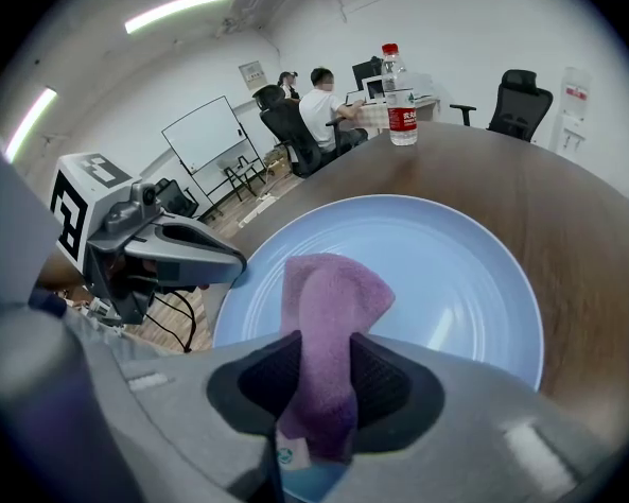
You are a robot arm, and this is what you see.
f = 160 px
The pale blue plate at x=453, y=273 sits 11 centimetres from the camera.
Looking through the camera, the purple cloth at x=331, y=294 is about 10 centimetres away.
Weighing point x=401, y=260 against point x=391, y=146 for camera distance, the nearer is point x=401, y=260.
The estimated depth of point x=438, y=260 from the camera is 12 centimetres.
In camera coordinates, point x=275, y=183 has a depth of 267 centimetres.
